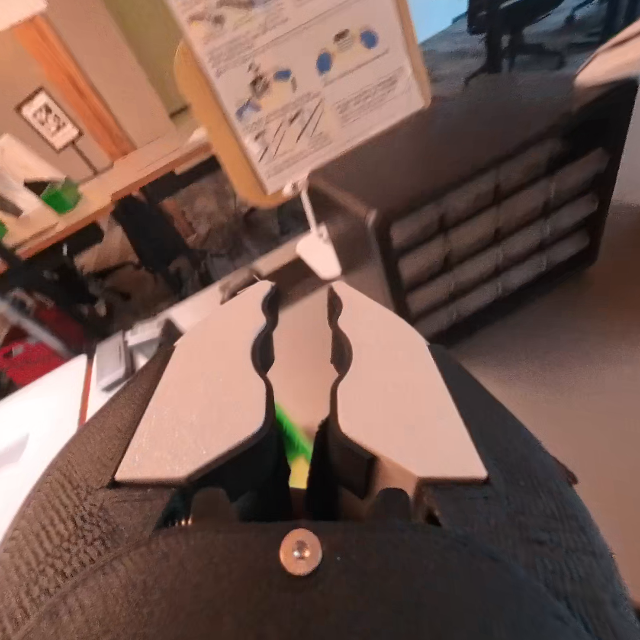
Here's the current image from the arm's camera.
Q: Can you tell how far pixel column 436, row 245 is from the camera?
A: About 0.33 m.
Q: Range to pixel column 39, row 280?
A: About 1.28 m.
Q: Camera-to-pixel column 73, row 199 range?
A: About 1.64 m.
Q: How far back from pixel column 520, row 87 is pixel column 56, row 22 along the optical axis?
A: About 4.36 m.
